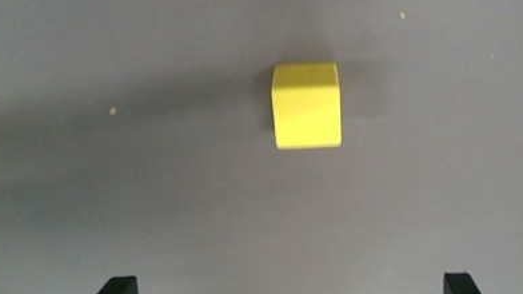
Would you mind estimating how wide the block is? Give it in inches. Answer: 1.9
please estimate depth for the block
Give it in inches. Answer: 14.7
